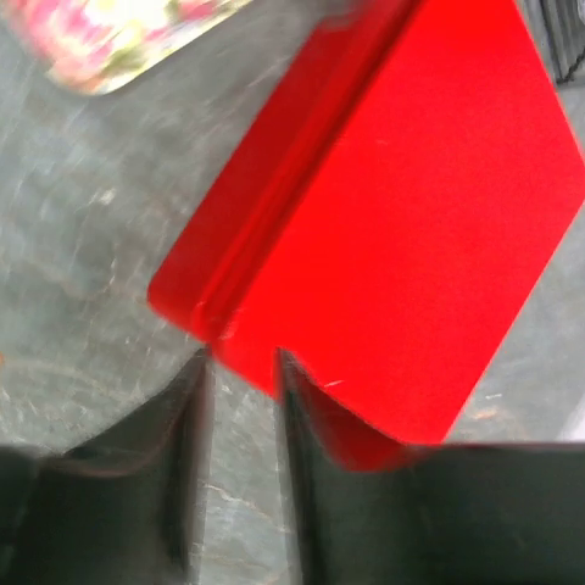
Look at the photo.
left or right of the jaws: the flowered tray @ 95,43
left
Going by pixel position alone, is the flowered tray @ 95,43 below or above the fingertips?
above
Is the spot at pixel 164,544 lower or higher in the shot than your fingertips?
lower
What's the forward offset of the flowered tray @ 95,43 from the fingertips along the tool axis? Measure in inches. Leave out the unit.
5.5
